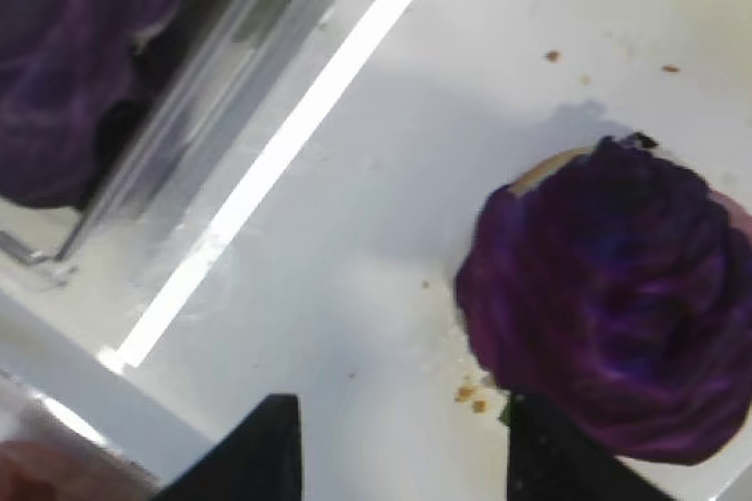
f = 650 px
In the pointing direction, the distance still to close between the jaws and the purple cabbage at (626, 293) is 5.9 centimeters.
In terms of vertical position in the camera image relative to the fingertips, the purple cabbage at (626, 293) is further up.
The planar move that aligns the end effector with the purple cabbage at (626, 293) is 6.0 centimeters right and 0.5 centimeters up.
